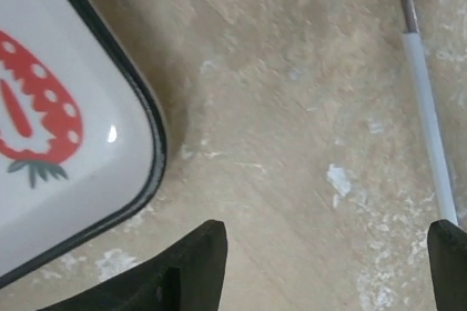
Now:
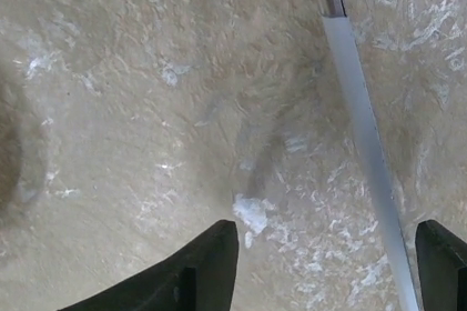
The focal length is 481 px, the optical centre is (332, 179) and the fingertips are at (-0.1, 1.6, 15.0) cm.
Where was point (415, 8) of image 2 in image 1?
out of view
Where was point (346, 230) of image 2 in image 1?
[409, 198]
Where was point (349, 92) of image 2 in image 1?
[418, 92]
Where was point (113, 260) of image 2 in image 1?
[237, 209]
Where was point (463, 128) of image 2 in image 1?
out of view
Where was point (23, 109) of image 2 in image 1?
[194, 94]
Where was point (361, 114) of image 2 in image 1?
[425, 110]
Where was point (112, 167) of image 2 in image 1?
[246, 138]
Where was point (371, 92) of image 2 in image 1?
[433, 92]
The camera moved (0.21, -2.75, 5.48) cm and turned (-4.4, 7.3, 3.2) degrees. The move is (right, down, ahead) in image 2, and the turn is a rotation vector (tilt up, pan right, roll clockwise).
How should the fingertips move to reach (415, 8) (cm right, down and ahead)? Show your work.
Same point in image 1: out of view, so can't triangulate
Depth by eye ≈ 13.5 cm
Right of the camera = (x − centre x) × depth / focal length = (415 − 332) × 13.5 / 481 = 2.3 cm
Down from the camera = (y − centre y) × depth / focal length = (8 − 179) × 13.5 / 481 = -4.8 cm
Offset = (right, down, depth) − fingertips = (2.3, -4.8, 13.5) − (-0.1, 1.6, 15.0) = (2.4, -6.4, -1.5) cm
Between the fingers? no
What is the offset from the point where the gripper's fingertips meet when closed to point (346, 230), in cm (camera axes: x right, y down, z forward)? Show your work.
Same point in image 1: (409, 198)
Lens distortion: small
Corrected for the turn = (409, 198) rotated by (4.4, -7.3, -3.2) degrees = (347, 158)
Parallax in y = 158 − 230 = -72 px
Pixels from centre = 158 − 179 = -21 px
Depth = (focal length × move down − pixels from centre × move ahead) / parallax = (481 × (-2.75) − (-21) × 5.48) / (-72) = (-1322.75 − (-115.08)) / (-72) = -1207.67 / (-72) = 16.8 cm
Right of the camera = (x − centre x) × depth / focal length = (346 − 332) × 16.8 / 481 = 0.5 cm
Down from the camera = (y − centre y) × depth / focal length = (230 − 179) × 16.8 / 481 = 1.8 cm
Offset = (right, down, depth) − fingertips = (0.5, 1.8, 16.8) − (-0.1, 1.6, 15.0) = (0.6, 0.2, 1.8) cm
Between the fingers? maybe
